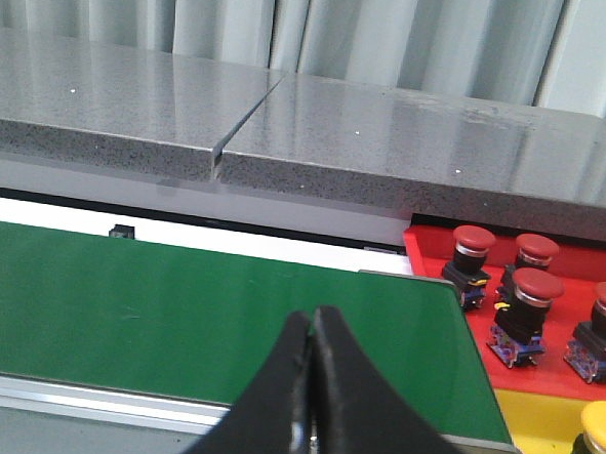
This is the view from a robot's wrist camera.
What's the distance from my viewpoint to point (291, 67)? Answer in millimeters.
1110 mm
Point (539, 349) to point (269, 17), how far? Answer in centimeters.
91 cm
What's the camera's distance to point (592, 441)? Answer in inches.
10 in
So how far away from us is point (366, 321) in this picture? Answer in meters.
0.34 m
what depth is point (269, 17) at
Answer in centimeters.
108 cm
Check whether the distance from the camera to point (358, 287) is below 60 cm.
yes
